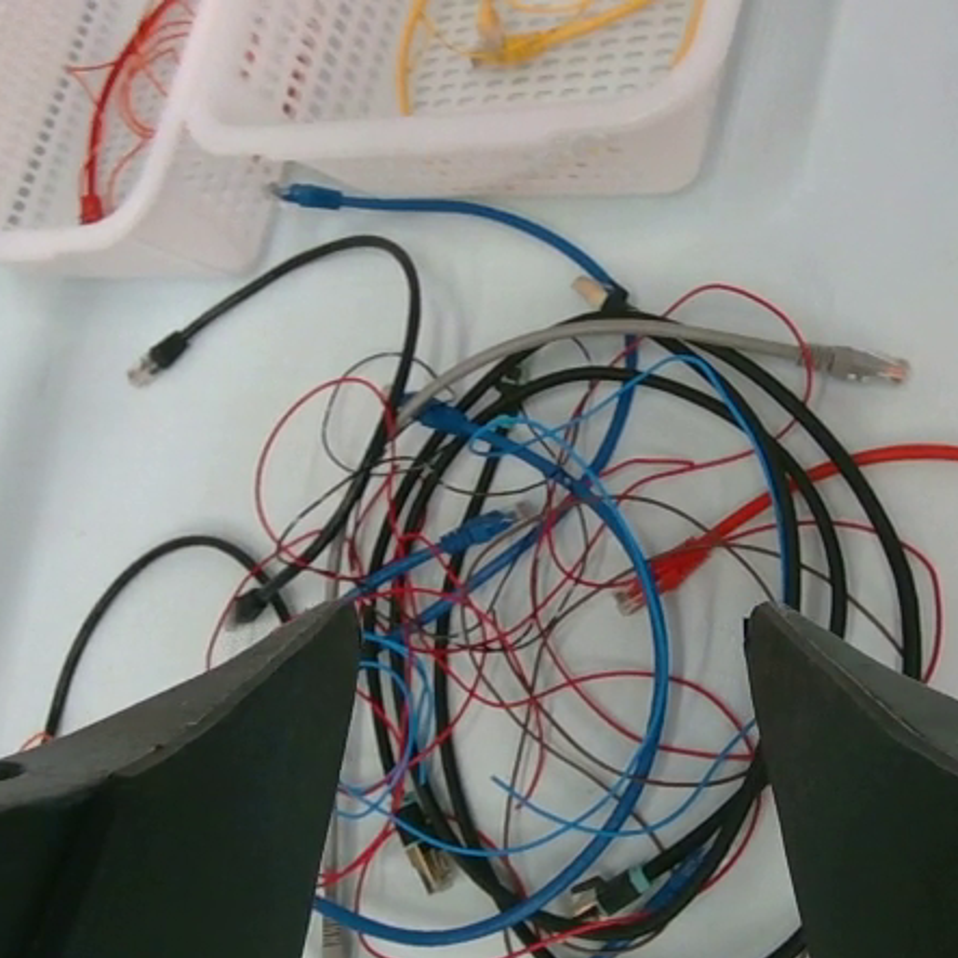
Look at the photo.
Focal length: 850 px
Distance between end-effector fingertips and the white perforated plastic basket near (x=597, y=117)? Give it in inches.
8.9
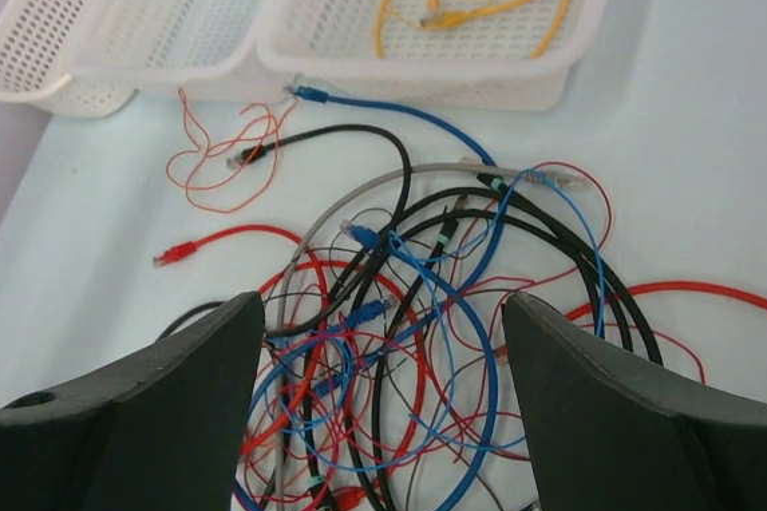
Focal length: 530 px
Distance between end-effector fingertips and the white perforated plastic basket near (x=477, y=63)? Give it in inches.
9.0
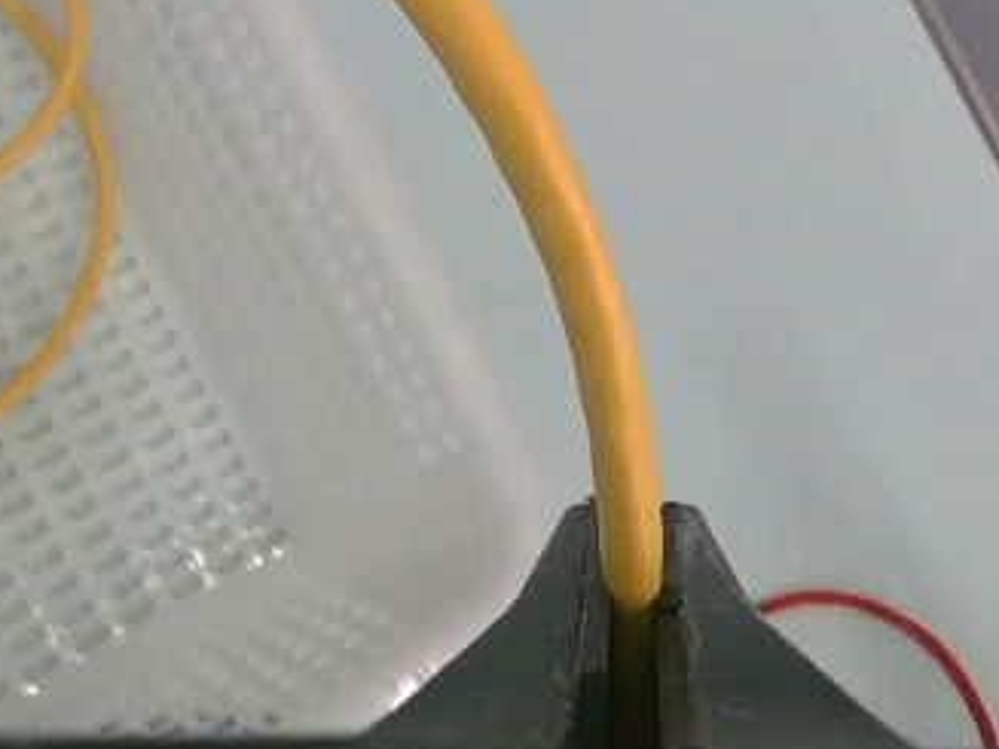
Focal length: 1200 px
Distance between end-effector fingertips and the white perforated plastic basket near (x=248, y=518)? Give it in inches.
11.3
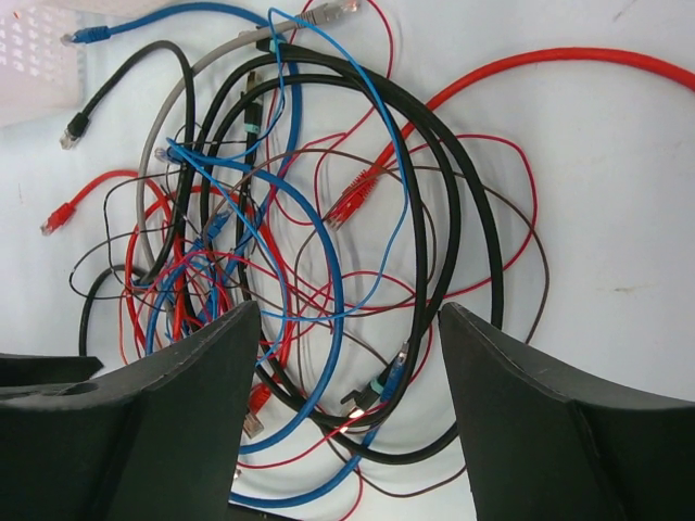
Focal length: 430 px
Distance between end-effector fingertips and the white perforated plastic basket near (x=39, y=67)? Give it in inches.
15.3
